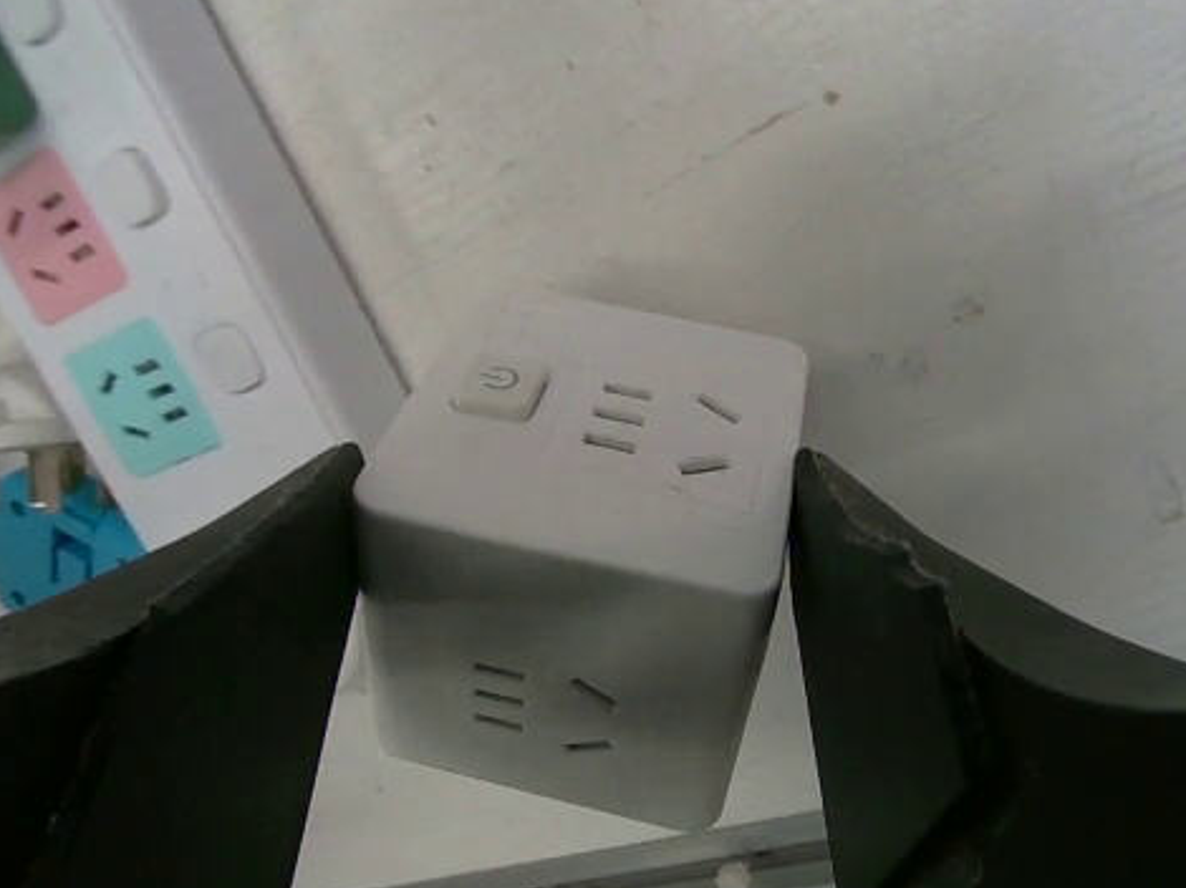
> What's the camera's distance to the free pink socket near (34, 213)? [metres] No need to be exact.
0.22 m
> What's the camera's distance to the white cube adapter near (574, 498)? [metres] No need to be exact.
0.13 m
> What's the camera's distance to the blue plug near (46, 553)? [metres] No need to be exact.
0.29 m
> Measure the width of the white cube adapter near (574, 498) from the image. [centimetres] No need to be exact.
6 cm
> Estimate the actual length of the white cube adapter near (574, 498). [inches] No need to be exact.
3 in
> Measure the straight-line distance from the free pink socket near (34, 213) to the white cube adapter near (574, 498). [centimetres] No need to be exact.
16 cm
